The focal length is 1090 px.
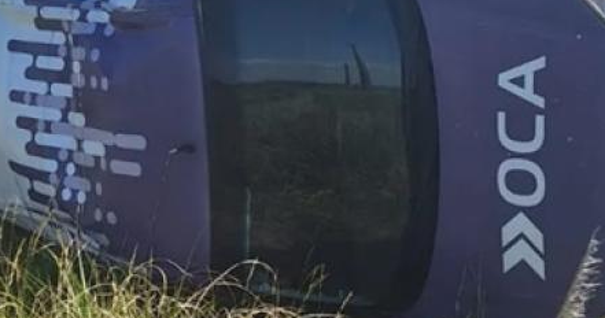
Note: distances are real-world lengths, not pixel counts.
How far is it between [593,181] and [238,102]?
3.78ft

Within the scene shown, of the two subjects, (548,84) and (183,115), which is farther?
(183,115)

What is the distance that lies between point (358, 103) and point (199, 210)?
0.67 metres

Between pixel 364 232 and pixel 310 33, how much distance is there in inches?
25.1

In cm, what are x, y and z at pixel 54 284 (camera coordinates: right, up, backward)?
(-88, -44, -391)

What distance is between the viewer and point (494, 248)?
3.17m

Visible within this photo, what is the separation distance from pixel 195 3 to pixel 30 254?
38.8 inches

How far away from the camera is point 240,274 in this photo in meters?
3.62

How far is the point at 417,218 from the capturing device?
328 cm

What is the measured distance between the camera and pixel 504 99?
3.07 m

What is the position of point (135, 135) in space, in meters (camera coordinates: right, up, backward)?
(-0.56, 0.08, -3.69)

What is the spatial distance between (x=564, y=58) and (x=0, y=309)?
5.80 feet

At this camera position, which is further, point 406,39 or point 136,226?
point 136,226

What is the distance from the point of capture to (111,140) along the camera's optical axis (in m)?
3.77

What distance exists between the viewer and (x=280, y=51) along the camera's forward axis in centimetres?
342

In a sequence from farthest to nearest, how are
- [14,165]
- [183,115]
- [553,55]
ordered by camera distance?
[14,165] > [183,115] > [553,55]

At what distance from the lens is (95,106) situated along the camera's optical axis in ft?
12.5

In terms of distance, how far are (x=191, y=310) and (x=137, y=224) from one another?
0.42 m

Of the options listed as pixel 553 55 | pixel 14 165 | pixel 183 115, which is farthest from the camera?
pixel 14 165

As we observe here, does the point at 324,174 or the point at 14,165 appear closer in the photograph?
the point at 324,174

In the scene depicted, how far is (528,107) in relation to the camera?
9.93ft

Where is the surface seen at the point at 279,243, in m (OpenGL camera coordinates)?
(-0.07, -0.27, -3.54)

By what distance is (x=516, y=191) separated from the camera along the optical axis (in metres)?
3.09
